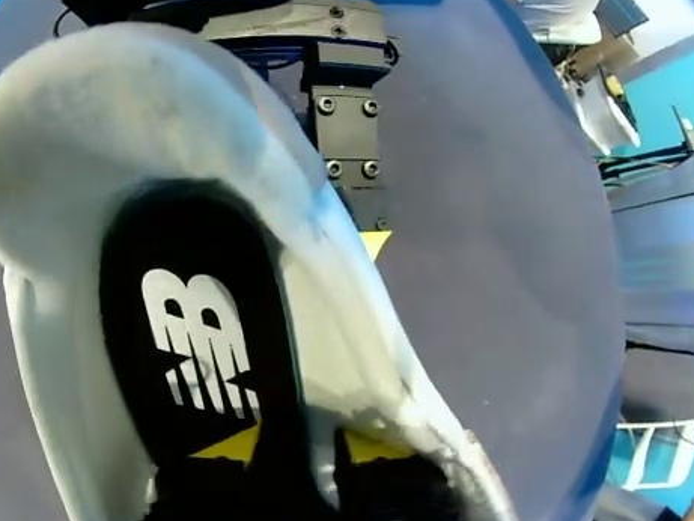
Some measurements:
Input: depth of the point at <550, 390>
Output: 0.193 meters
Input: Which one is farther, camera-wise: the point at <483, 77> or the point at <487, 232>?
Output: the point at <483, 77>
Input: What depth does the camera see the point at <417, 259> at?
Output: 0.168 meters
Input: Looking at this photo, what's the depth of the point at <368, 88>?
Output: 0.093 meters
Input: What distance separates the point at <518, 472> from the camera?
Output: 0.177 meters
Input: Find the depth of the point at <331, 89>.
Output: 0.089 meters
